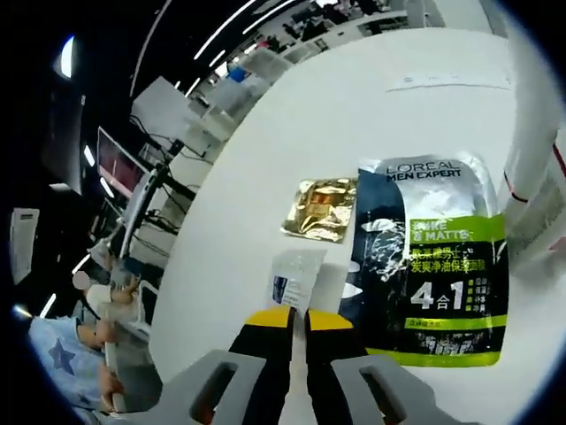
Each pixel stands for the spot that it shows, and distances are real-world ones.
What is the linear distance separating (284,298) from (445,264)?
11.6 cm

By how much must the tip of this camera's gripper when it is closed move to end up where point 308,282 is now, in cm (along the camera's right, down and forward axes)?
(-0.2, -1.5, -0.6)

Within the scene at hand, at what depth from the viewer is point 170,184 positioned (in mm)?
581

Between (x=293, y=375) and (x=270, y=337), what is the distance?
0.075 m

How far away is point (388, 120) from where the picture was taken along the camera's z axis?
0.169m

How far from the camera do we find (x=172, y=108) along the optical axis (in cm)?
284.7

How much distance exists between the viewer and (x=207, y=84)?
3468 mm

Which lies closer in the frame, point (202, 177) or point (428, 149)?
point (428, 149)

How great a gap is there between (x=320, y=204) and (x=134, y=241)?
5.585 ft

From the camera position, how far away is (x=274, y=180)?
0.238 meters

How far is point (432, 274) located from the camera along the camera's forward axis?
87 millimetres

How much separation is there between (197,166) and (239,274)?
1878 mm

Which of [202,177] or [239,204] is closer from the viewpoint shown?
[239,204]

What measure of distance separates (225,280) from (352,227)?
0.155 m

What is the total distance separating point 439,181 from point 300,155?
17.0cm

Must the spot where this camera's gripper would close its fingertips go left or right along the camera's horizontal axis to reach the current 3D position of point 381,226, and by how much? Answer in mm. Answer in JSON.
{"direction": "right", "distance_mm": 50}

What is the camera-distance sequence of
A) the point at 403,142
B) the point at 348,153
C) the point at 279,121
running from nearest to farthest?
the point at 403,142
the point at 348,153
the point at 279,121

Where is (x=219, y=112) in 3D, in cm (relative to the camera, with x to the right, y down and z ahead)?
(-113.9, -165.2, 232.5)

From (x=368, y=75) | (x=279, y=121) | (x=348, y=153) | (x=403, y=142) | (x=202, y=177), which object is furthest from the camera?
(x=202, y=177)

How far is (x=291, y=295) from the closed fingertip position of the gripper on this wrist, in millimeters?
14

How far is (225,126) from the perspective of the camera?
262.1 cm

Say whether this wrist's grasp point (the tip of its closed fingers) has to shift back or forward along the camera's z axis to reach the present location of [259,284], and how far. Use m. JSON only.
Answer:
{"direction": "forward", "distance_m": 0.044}

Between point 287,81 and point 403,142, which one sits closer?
point 403,142

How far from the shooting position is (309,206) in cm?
18.0

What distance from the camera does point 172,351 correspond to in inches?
8.24

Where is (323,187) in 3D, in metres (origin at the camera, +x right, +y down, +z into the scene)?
(0.028, -0.034, 0.181)

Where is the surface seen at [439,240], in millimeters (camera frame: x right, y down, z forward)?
(91, 12, 92)
